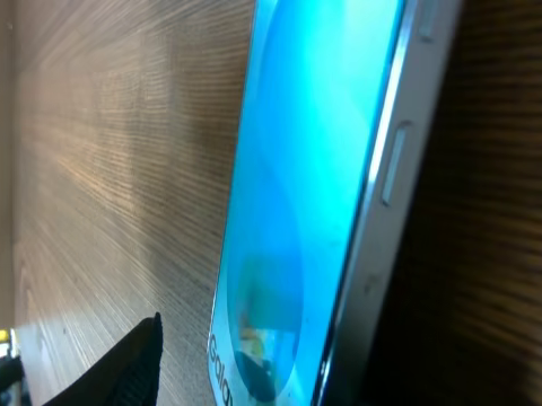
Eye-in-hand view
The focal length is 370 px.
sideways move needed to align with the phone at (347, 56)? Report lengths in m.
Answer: My estimate is 0.020 meters right.
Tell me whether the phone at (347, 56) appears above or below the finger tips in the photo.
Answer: In the photo, the phone at (347, 56) is above the finger tips.
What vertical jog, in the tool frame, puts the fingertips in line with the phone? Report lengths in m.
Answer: Moving 0.068 meters up aligns it.
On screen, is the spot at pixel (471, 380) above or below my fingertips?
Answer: In the shot, the spot at pixel (471, 380) is below the fingertips.
